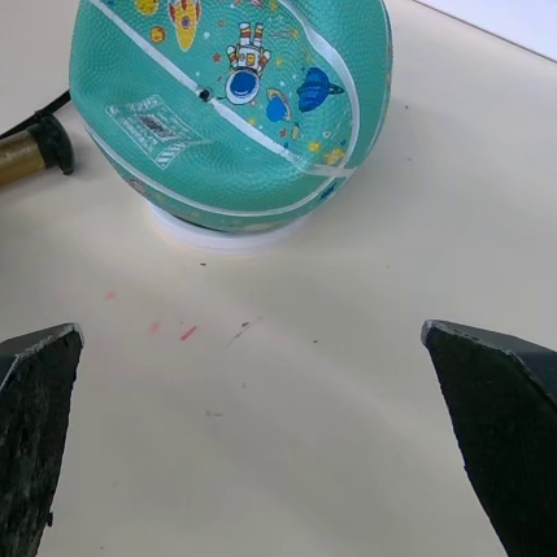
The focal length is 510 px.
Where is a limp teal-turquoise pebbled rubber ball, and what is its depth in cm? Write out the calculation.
Position in the image: (236, 109)
Opposite edges: (82, 115), (383, 115)
Apparent span = 383 - 82 = 301 px
Physical span ≈ 15.7 cm
Distance = focal length × physical span / apparent span = 510 × 15.7 / 301 = 26.6 cm
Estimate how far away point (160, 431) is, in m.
0.244
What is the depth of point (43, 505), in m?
0.080
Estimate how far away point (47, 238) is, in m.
0.324
